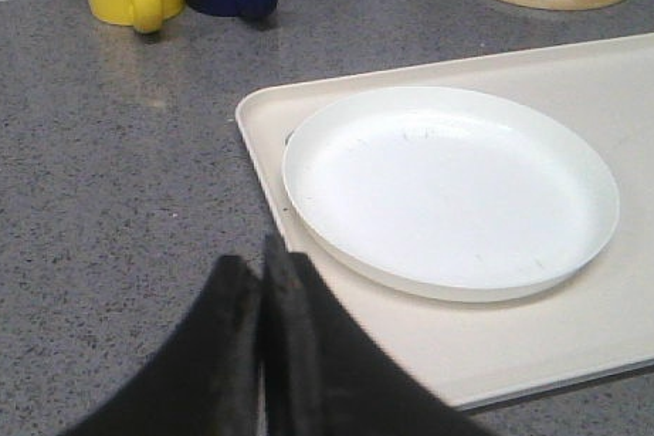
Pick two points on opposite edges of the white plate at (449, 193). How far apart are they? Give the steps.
Actual size ~ 18.1 cm
Edge pixels: (283, 166), (616, 221)
Size in pixels = sqrt((616 - 283)**2 + (221 - 166)**2) = 338 px
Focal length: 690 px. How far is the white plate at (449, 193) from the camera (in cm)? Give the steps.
Distance = focal length * actual size / size in pixels = 690 * 18.1 / 338 = 36.9 cm
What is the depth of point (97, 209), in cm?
40.9
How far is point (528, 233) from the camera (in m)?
0.378
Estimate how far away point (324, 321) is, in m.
0.093
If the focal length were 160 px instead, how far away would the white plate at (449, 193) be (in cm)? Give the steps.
Distance = focal length * actual size / size in pixels = 160 * 18.1 / 338 = 8.6 cm
